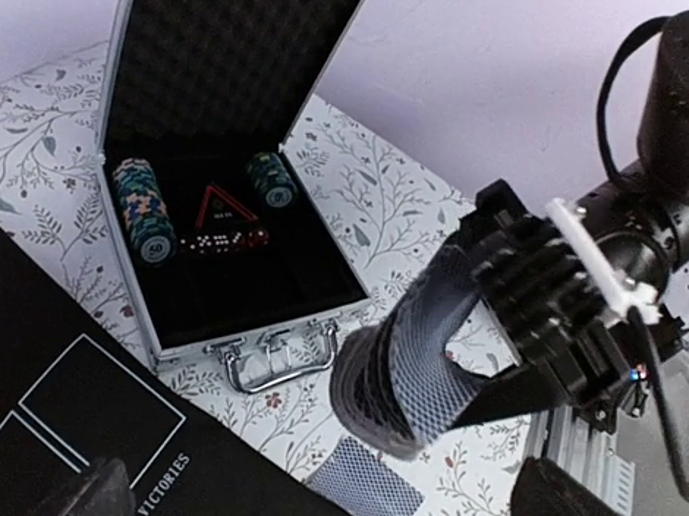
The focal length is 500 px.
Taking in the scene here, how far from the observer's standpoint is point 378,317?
48.9cm

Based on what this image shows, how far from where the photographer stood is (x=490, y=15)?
0.60 metres

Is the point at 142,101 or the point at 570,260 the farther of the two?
the point at 142,101

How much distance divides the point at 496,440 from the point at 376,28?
0.57 metres

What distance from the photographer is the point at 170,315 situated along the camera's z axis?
1.243 ft

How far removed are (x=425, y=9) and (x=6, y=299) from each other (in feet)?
2.03

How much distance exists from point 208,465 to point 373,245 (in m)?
0.31

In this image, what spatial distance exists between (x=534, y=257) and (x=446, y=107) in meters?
0.64

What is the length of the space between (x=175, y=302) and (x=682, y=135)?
0.36 meters

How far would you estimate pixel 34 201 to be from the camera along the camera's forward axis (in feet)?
1.29

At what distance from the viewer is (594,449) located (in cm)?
49.6

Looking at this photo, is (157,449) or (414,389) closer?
(414,389)

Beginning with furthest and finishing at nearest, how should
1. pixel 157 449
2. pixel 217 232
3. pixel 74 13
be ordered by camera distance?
pixel 74 13 → pixel 217 232 → pixel 157 449

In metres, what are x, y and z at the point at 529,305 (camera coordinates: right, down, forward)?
(0.045, 0.012, 0.115)

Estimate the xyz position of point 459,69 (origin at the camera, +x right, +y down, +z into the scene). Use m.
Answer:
(0.167, -0.268, 0.668)

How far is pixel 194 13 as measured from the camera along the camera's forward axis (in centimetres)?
34.6

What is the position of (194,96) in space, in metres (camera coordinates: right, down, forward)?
(-0.136, -0.147, 0.424)

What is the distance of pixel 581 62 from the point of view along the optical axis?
1.930 feet

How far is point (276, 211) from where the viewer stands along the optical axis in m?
0.50

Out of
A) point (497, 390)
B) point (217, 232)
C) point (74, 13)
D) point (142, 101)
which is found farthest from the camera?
point (74, 13)

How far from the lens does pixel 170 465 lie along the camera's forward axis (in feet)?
1.00

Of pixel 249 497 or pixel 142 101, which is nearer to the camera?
pixel 249 497

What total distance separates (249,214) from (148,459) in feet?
0.84
